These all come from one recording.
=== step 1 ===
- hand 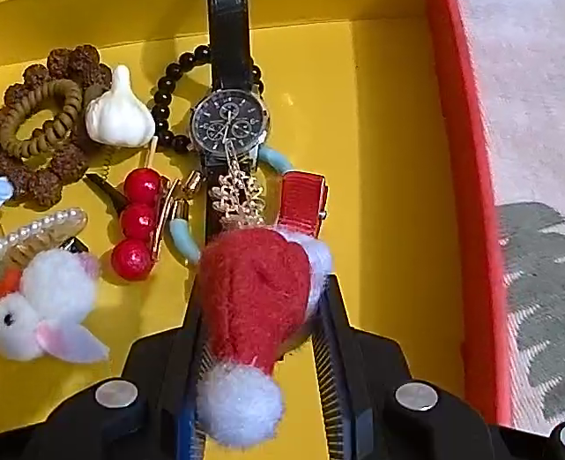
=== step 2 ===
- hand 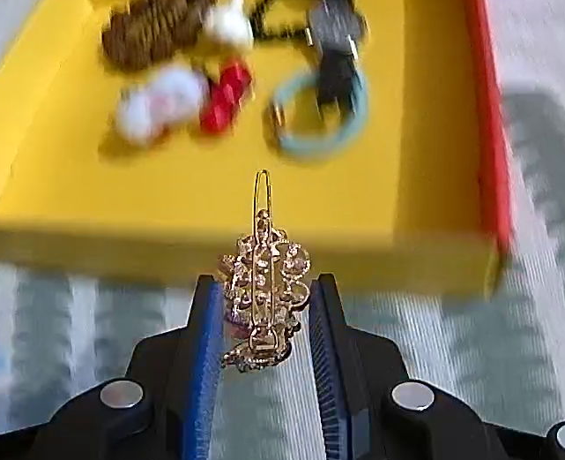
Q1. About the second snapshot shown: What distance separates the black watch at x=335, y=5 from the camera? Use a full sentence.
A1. The distance from the camera to the black watch at x=335, y=5 is 33.8 cm.

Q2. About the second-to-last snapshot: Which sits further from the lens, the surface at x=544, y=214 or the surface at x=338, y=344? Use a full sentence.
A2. Of the pair the surface at x=338, y=344 and the surface at x=544, y=214, the one farther out is the surface at x=544, y=214.

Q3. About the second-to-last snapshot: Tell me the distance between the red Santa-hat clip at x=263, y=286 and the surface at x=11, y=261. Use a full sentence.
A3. The 3D distance between the red Santa-hat clip at x=263, y=286 and the surface at x=11, y=261 comes to 17.3 cm.

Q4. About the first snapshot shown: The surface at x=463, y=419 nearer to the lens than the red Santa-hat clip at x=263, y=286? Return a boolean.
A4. true

